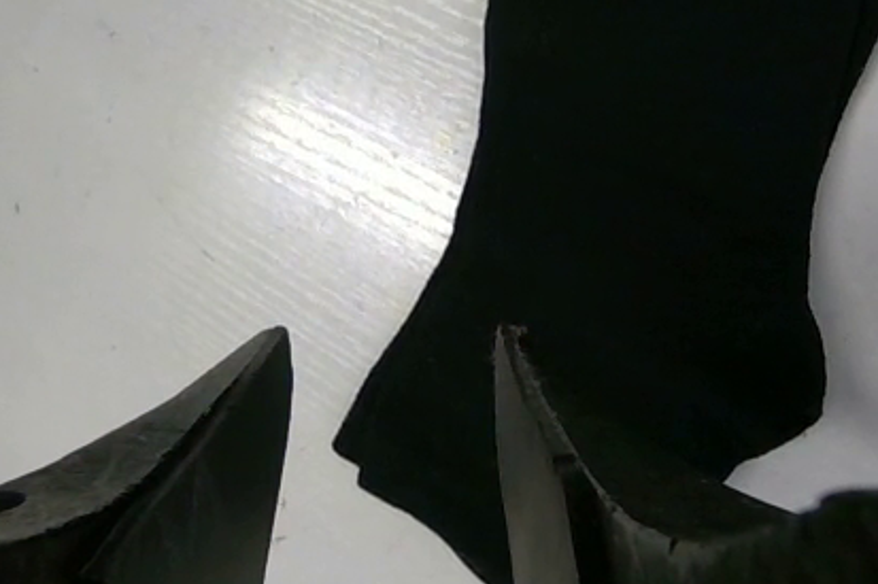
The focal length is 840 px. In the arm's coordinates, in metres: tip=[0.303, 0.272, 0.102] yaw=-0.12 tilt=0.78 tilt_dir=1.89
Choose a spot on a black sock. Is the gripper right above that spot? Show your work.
Black sock: at (700, 60)
Going straight down, the gripper lands at: (527, 260)
Gap right in the picture ≈ 0.042 m
Gap up in the picture ≈ 0.052 m
Picture right, in the arm's axes = (cos(yaw), sin(yaw)) = (cos(-0.12), sin(-0.12)) = (0.993, -0.120)
Picture up, in the arm's axes = (-sin(yaw), cos(yaw)) = (0.120, 0.993)
Move = gap right × picture right + gap up × picture up = 0.042 × (0.993, -0.120) + 0.052 × (0.120, 0.993) = (0.048, 0.047) m
Target = tip + move = (0.303, 0.272) + (0.048, 0.047) = (0.351, 0.319) m
Length of the move = √(0.048² + 0.047²) = 0.067 m
Lined up (within 0.02 m)? 0.067 ≥ 0.02, so no
